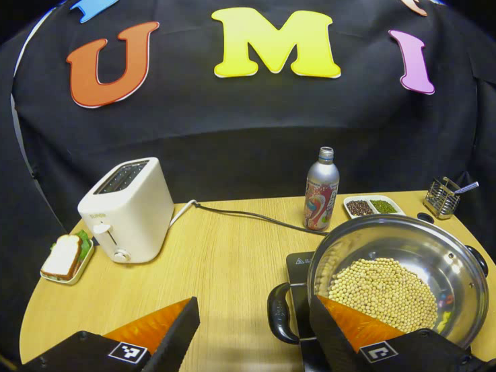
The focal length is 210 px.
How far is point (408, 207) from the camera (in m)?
0.475
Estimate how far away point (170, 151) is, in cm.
51.6
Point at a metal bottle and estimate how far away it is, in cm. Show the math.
Position in the image: (321, 192)
Edge pixels: (305, 186), (337, 191)
Size in pixels = √((337 - 305)² + (191 - 186)²) = 32 px
Real size ≈ 5.8 cm
Depth = focal length × real size / size in pixels = 210 × 5.8 / 32 = 38.1 cm
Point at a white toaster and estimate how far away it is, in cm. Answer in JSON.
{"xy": [126, 208], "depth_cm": 28.3}
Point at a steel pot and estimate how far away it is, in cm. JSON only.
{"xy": [422, 248], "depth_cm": 26.4}
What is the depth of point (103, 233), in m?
0.287
